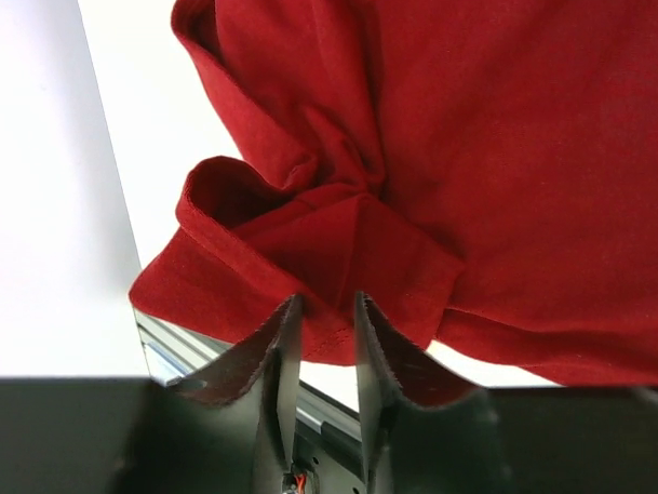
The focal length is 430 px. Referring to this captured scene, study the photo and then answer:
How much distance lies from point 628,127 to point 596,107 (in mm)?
11

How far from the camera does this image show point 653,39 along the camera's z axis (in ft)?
0.398

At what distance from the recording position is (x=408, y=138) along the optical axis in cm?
18.6

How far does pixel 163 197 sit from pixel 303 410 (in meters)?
0.228

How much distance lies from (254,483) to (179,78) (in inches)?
12.24

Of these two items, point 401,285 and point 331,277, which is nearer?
point 331,277

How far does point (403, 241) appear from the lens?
18.9 centimetres

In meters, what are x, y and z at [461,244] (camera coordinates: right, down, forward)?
(0.058, -0.001, 0.184)

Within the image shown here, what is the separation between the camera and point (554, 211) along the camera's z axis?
0.501ft

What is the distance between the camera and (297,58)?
214mm

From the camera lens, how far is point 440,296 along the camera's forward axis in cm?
19.3

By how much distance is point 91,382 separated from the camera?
35 millimetres

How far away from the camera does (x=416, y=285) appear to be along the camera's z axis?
0.192 m

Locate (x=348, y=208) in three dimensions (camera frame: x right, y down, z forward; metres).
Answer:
(0.008, -0.016, 0.171)

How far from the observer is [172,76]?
0.320m

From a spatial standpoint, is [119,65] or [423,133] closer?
[423,133]

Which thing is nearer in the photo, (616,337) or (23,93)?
(616,337)

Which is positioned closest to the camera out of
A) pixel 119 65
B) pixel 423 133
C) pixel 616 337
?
pixel 616 337

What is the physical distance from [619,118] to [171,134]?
0.312m

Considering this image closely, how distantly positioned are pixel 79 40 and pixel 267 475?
1.749 ft

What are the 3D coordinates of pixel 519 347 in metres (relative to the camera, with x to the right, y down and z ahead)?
(0.079, 0.042, 0.173)

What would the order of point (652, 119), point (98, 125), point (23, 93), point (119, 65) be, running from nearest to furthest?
point (652, 119), point (119, 65), point (23, 93), point (98, 125)

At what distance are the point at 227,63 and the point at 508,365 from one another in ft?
0.653
